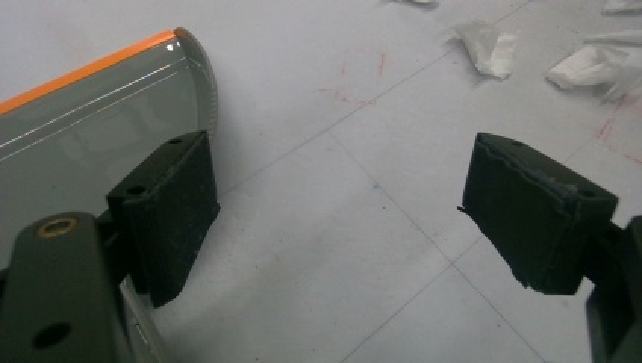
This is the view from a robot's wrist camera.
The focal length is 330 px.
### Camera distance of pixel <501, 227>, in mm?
88mm

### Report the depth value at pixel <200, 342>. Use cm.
13.7cm

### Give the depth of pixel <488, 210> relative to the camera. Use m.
0.092m

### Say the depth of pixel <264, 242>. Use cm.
15.6cm

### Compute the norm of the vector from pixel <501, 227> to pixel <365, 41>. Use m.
0.165m

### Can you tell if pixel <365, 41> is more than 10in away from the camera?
nope

